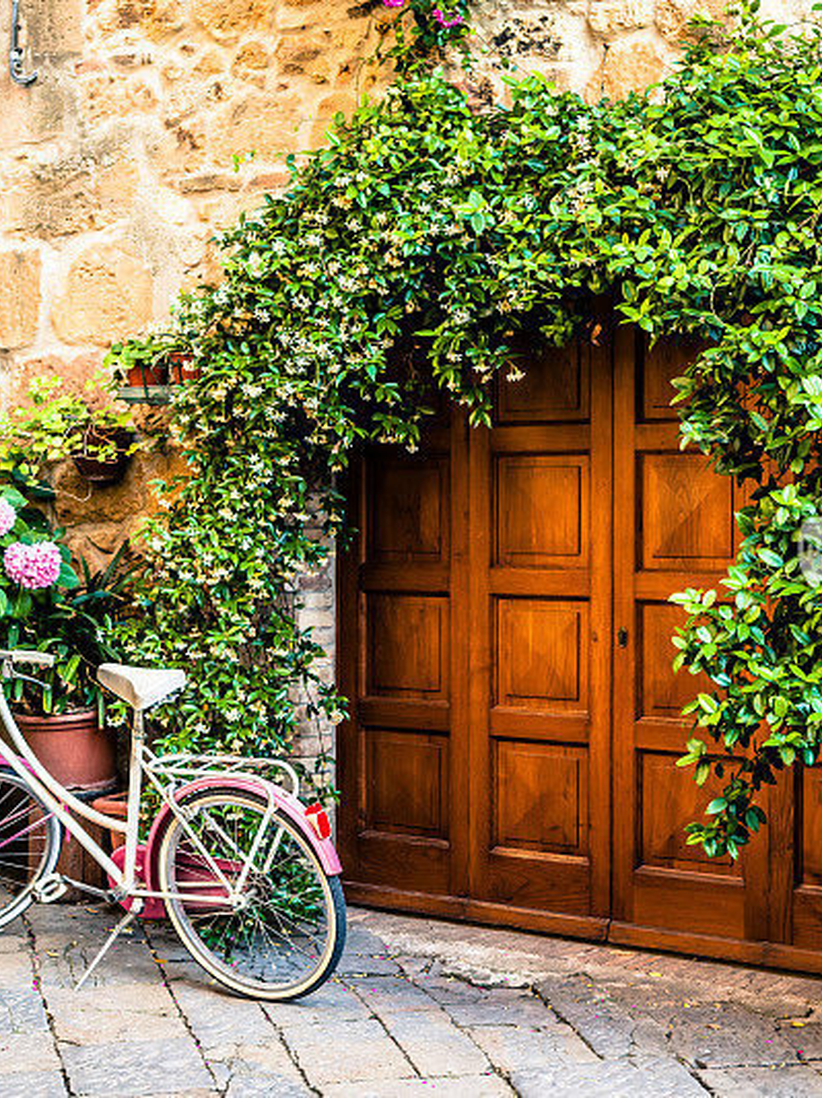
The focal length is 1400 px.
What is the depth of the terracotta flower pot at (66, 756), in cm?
486.3
